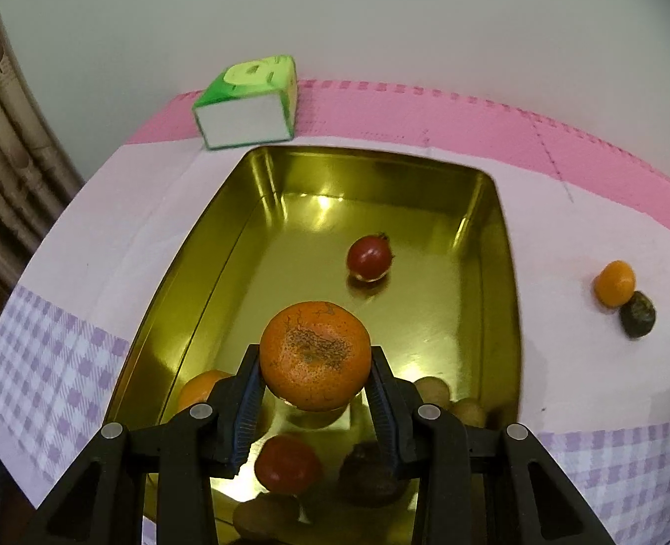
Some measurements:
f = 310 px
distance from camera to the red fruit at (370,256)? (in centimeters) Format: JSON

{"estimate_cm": 17.7}

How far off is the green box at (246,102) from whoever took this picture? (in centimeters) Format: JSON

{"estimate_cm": 25.5}

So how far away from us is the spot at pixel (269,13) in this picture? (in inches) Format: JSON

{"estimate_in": 12.0}

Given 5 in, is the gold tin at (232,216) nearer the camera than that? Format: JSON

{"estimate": false}

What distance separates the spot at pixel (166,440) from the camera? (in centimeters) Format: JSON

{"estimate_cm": 5.9}

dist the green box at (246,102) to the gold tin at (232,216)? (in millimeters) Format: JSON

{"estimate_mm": 138}

